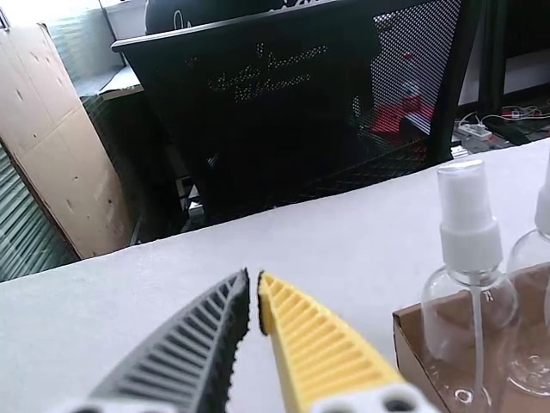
### The surface at (468, 363) closer than the surface at (87, 47)? Answer yes or no.
Yes

### Tell me the distance from the camera to the surface at (480, 280). Use cm.
16.2 centimetres

### what is distance between the surface at (468, 363) and the surface at (258, 210)
Use cm.
49.0 centimetres

